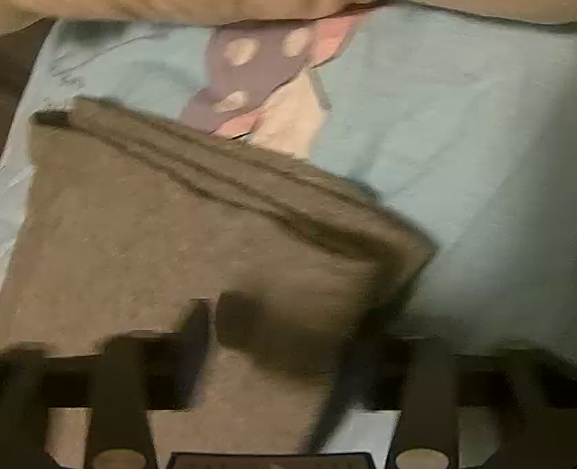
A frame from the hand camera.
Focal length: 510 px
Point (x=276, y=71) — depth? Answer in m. 0.215m
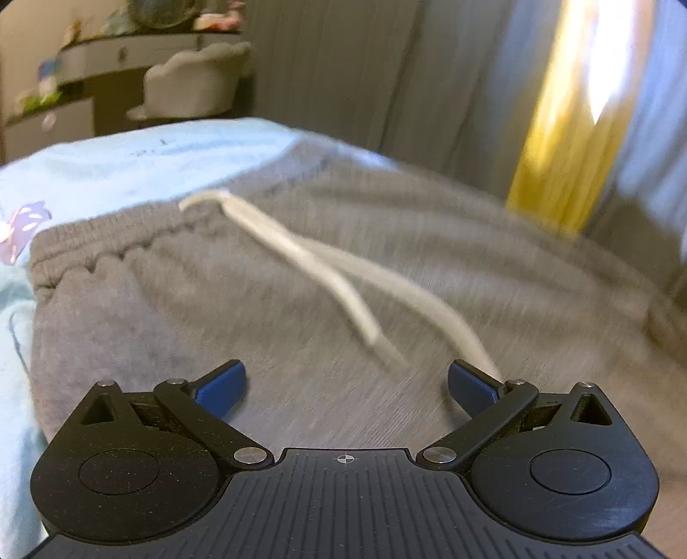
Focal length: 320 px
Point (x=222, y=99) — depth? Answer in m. 1.167m
